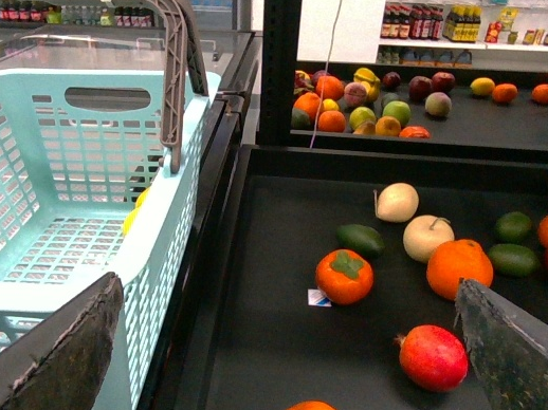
What distance is point <33, 403> from the camera at, in cm? A rough figure will do. Format: JSON
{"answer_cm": 6}
What distance is point <274, 108> from the camera at, in cm? A rough figure will do. Format: JSON
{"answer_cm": 95}
What distance is point <105, 264> from the camera at, in cm? A rough figure will do. Format: JSON
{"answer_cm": 47}
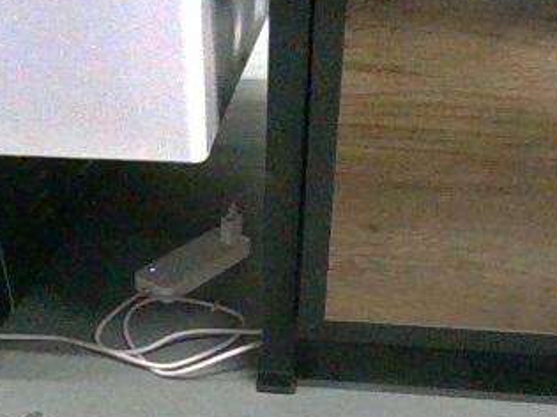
What distance is point <411, 186> from the camera at, in cm? A rough figure will do. Format: JSON
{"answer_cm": 74}
What distance is point <370, 57> from the camera at, in cm? A rough figure will do. Format: JSON
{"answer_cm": 70}
What distance is point <290, 288> from the camera at, in cm? A rough figure will do. Format: JSON
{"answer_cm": 81}
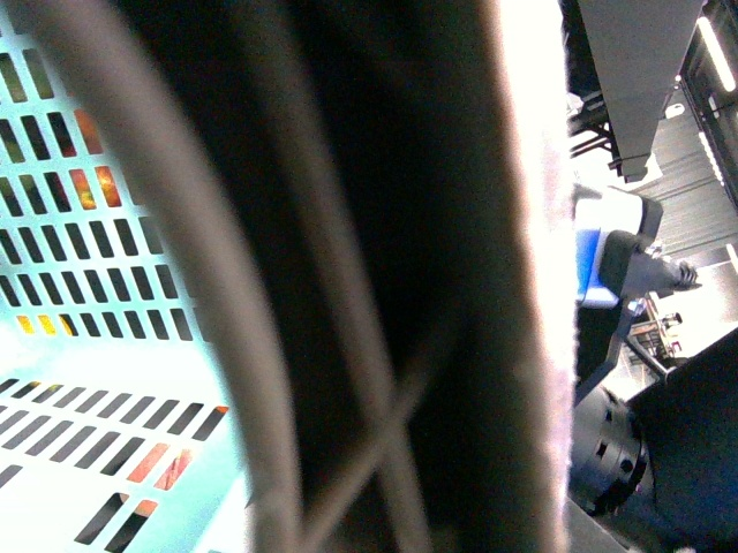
What distance is point <138, 395> from the camera at, in cm? A rough figure will do. Format: JSON
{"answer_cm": 28}
What distance is point <111, 235> from the camera at, in cm? A rough figure will do. Format: JSON
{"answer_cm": 25}
What distance is point <180, 406> from the camera at, in cm? A rough figure will do. Format: JSON
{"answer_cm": 26}
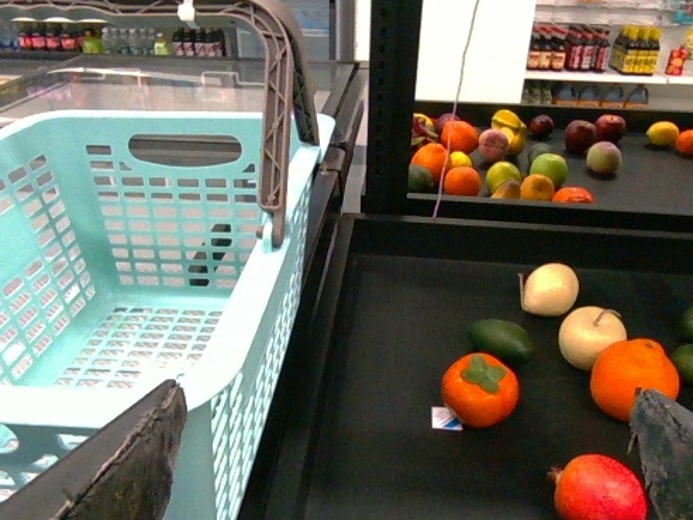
What distance is point <561, 516> from the camera at, in cm? A rough figure will do. Format: JSON
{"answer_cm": 52}
What distance is point <9, 519> from the camera at, in cm? A rough figure will do. Format: JSON
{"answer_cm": 6}
What distance is point <375, 389> from the camera at, in cm? A rough figure will do. Format: JSON
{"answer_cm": 68}
